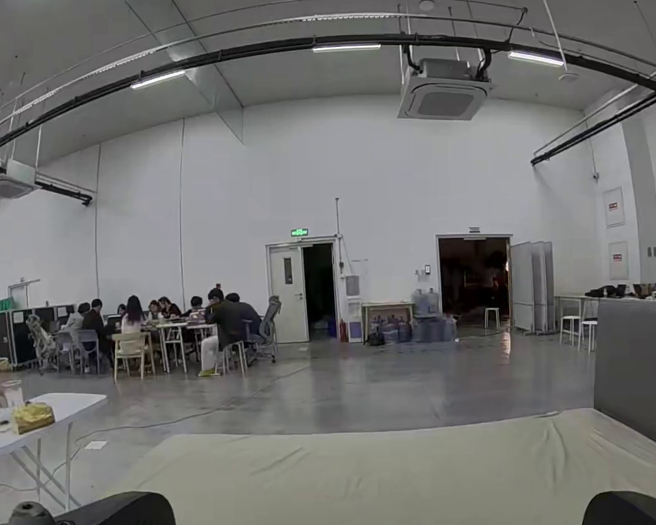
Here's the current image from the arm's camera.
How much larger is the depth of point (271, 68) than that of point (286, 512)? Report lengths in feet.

Point (271, 68) sits 17.4 feet further back.

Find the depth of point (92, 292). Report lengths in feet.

About 24.8 feet.

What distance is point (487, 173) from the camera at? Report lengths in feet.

About 23.1 feet from the camera.

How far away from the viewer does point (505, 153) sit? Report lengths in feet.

Point (505, 153) sits about 23.1 feet away.

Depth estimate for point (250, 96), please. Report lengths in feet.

Point (250, 96) sits about 23.2 feet away.

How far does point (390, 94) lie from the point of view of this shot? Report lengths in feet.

The depth is 23.6 feet.

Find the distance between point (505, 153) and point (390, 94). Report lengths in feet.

They're about 9.2 feet apart.

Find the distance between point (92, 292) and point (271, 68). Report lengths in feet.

About 21.0 feet apart.

